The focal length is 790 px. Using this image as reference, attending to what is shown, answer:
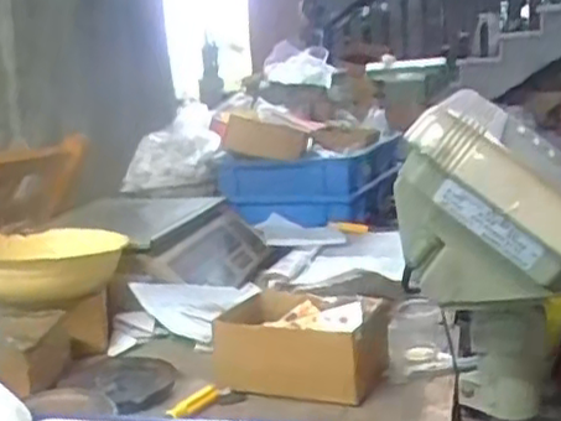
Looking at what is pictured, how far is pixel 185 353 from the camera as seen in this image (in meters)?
0.863

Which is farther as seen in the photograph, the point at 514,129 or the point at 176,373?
the point at 176,373

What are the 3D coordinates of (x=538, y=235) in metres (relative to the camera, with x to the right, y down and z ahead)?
(0.168, 0.017, 0.518)

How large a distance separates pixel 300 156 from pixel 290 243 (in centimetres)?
20.7

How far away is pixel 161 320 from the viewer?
910mm

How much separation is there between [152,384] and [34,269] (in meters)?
0.188

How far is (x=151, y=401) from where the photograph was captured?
29.57 inches

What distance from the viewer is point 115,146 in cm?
147.1

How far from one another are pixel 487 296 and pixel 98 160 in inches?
41.38

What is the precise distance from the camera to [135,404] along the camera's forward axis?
0.741 m

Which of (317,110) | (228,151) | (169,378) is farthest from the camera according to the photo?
(317,110)

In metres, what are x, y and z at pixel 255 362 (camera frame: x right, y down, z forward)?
(-0.023, 0.139, 0.726)

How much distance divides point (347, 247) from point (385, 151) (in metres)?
0.354

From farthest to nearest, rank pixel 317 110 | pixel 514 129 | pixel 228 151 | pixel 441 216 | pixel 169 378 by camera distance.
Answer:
pixel 317 110 → pixel 228 151 → pixel 169 378 → pixel 514 129 → pixel 441 216

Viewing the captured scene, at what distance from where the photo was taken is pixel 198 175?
1.483 m

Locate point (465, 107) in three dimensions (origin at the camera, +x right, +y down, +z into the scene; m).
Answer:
(0.170, -0.096, 0.734)

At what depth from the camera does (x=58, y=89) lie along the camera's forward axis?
1395mm

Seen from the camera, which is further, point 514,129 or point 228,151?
point 228,151

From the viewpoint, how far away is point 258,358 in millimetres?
724

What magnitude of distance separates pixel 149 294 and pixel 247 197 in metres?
0.572

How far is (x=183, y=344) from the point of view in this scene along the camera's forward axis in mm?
875

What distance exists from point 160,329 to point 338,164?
1.932 ft
